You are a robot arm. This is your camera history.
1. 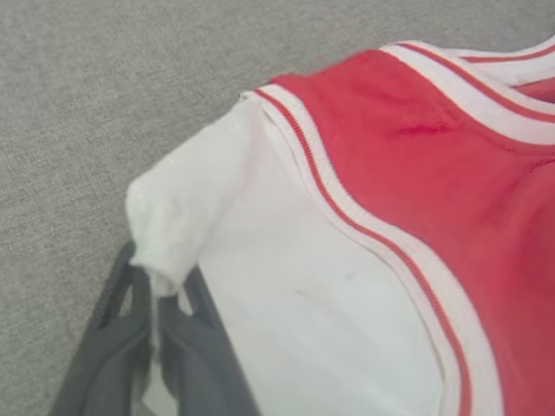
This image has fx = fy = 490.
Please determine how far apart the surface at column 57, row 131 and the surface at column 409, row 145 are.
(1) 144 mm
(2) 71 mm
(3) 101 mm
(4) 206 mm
1
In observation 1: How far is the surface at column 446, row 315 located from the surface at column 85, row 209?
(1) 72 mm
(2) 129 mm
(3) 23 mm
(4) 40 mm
2
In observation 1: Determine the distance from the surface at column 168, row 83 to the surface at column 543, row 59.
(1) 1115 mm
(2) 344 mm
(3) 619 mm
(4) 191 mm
4
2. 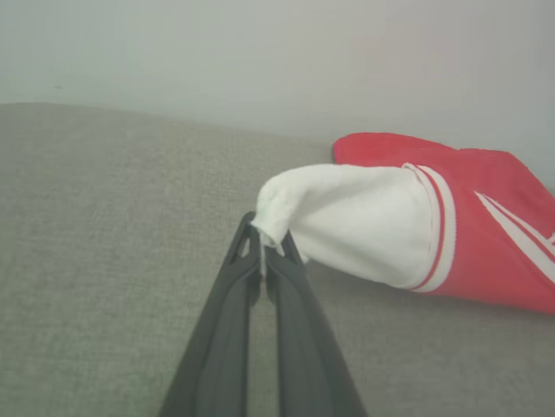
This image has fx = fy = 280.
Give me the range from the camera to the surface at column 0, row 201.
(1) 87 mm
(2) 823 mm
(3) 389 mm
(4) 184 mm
4
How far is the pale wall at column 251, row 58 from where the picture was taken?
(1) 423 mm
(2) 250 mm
1
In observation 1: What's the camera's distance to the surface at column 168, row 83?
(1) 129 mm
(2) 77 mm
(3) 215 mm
3
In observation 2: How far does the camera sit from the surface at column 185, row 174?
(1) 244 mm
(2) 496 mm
1
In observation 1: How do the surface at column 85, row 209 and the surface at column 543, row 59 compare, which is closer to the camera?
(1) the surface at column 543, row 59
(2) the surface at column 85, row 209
2
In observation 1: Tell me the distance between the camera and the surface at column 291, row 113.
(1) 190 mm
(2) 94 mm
1
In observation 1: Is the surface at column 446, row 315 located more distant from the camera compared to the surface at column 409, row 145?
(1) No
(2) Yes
1
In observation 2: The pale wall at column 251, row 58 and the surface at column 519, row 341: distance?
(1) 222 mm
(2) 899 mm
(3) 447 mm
3
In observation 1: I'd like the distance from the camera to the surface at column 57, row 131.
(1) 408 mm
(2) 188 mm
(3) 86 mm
2
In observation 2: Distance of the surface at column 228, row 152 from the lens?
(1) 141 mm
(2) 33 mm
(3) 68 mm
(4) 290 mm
4
